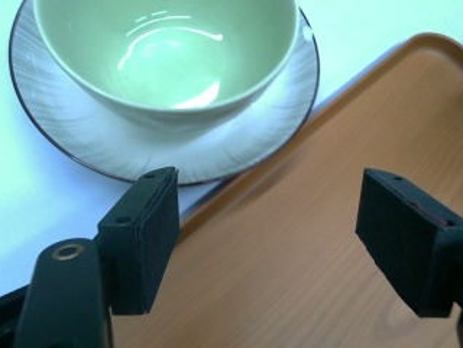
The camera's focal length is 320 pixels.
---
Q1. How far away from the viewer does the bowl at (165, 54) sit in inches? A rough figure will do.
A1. 10 in

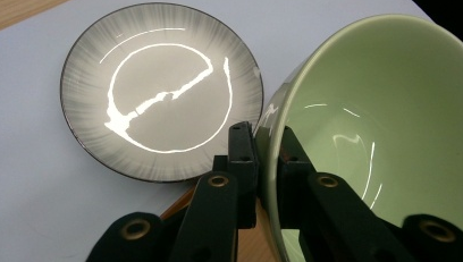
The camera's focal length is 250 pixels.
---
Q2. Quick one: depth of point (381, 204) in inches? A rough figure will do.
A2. 7 in

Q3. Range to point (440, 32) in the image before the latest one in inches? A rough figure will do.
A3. 12 in

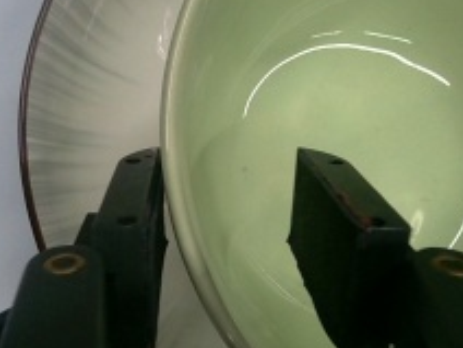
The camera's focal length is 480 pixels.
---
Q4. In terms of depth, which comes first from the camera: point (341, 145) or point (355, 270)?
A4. point (355, 270)

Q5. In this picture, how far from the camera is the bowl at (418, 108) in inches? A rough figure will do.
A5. 8 in

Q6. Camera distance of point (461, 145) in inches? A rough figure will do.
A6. 8 in

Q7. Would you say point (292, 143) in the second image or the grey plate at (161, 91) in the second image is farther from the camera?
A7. the grey plate at (161, 91) in the second image

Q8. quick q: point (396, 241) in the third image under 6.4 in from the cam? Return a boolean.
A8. true

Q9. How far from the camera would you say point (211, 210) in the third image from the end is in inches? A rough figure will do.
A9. 8 in

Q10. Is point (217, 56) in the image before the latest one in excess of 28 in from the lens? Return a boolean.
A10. false

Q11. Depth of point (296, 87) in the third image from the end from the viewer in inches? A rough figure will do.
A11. 9 in

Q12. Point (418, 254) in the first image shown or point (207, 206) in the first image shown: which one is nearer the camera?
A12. point (418, 254) in the first image shown

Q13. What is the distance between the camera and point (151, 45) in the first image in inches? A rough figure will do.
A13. 10 in

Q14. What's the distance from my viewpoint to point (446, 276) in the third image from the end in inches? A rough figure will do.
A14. 3 in

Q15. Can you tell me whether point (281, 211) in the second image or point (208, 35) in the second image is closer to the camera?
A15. point (281, 211) in the second image

